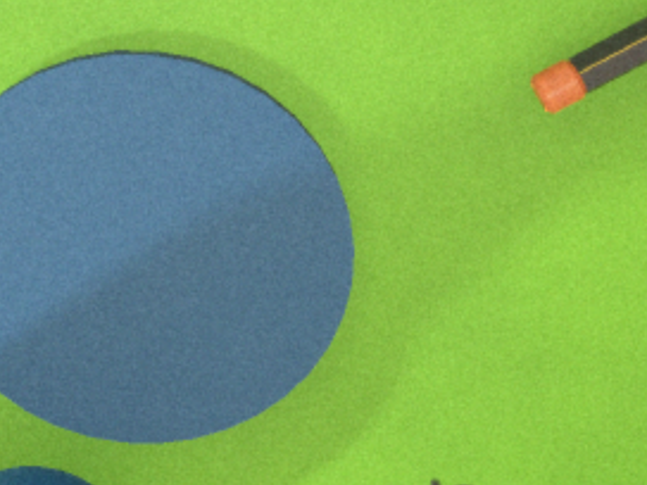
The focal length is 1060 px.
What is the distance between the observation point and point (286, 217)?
0.809ft

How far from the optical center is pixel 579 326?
27.0 cm

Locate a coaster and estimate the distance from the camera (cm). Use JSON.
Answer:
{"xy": [139, 246], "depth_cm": 24.6}

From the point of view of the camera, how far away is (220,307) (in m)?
0.26

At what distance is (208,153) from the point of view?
0.781 ft

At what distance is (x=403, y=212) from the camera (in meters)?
0.25

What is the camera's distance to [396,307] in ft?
0.86
